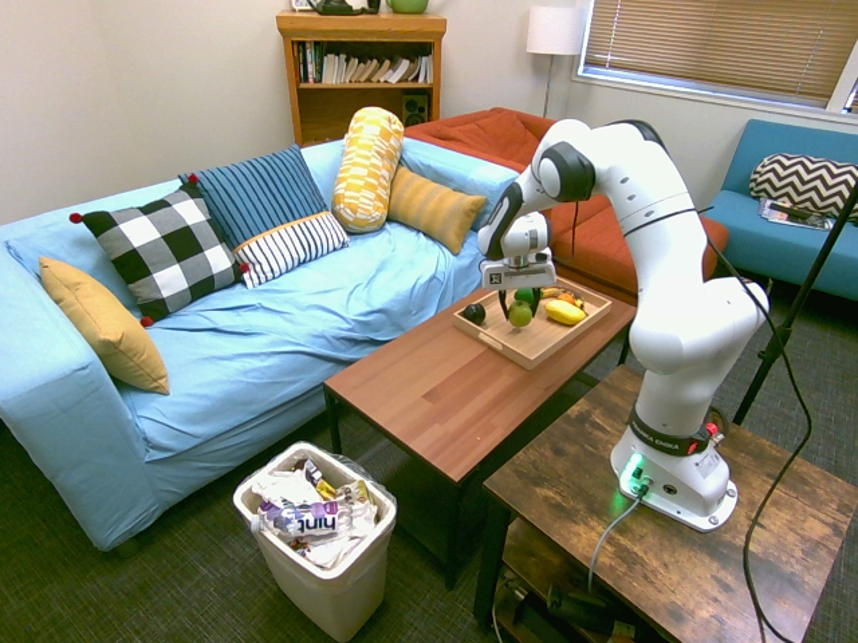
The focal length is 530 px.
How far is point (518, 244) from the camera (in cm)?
126.9
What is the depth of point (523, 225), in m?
1.272
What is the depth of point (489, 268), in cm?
143.7
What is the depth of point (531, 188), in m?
1.104
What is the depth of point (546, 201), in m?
1.106
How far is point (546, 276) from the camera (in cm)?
143.7
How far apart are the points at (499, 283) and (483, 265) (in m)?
0.065
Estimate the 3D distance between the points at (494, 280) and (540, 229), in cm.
22.6
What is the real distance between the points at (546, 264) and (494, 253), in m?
0.211
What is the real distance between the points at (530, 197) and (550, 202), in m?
0.043
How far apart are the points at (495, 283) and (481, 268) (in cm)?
5.4
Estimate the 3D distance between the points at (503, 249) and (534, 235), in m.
0.084
